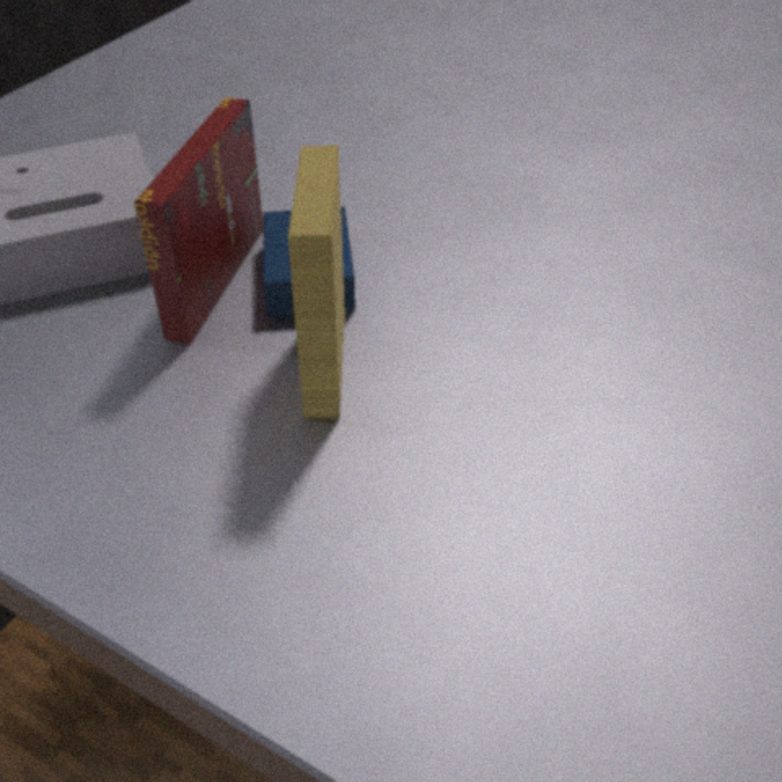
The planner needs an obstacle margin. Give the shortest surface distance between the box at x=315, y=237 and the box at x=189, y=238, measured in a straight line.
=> 51 mm
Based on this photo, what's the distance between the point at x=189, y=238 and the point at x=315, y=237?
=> 102 mm
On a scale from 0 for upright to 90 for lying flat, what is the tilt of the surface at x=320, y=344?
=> 0°
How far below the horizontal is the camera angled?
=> 43°
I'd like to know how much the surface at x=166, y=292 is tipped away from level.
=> 90°
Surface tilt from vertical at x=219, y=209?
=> 0°
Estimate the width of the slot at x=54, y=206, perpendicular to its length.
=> 13 mm
